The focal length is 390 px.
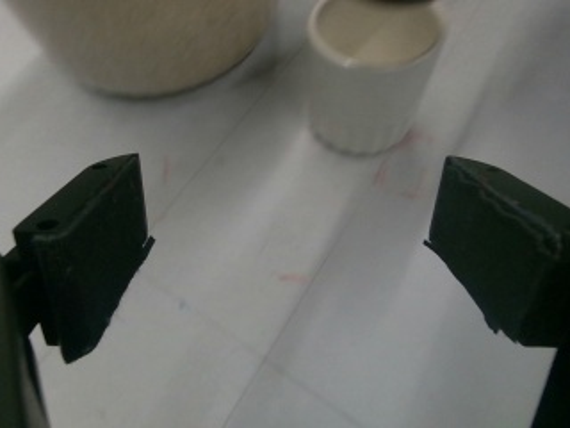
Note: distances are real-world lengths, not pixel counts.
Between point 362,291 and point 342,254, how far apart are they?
0.071ft

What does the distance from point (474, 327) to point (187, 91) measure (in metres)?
0.218

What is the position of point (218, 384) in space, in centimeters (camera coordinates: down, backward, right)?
(7.9, -17.6, -3.1)

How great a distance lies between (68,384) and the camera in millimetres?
178

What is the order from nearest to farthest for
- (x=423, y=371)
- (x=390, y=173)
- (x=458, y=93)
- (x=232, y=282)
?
(x=423, y=371) < (x=232, y=282) < (x=390, y=173) < (x=458, y=93)

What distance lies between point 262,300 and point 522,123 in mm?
184

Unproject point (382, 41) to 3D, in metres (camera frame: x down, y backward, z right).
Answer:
(-0.096, -0.219, 0.054)

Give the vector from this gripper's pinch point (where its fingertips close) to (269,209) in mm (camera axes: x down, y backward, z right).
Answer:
(2, -109, -7)

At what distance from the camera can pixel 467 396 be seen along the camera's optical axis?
170mm

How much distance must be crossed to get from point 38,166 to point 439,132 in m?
0.249

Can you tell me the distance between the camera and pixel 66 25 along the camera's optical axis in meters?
0.188

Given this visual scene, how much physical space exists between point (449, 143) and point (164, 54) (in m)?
0.171

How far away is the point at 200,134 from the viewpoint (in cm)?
24.2

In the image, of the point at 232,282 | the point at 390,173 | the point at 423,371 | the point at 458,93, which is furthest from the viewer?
the point at 458,93

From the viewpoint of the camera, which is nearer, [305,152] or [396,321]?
[396,321]

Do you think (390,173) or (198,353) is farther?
(390,173)

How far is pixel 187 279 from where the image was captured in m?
0.200

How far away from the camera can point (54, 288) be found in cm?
7.0

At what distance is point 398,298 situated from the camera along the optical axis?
0.626 ft

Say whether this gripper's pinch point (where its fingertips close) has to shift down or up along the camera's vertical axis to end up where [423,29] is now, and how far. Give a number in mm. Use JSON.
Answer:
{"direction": "up", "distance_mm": 85}

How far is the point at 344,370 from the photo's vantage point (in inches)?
6.98

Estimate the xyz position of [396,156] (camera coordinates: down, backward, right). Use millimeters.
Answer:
(-34, -229, 65)

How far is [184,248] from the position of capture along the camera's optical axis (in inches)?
8.18

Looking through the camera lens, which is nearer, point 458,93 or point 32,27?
point 32,27

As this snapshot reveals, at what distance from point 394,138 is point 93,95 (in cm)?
20.3

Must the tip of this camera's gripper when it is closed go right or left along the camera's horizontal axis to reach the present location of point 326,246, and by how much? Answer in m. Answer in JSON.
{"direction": "right", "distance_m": 0.023}

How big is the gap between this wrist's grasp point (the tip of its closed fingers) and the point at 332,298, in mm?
100
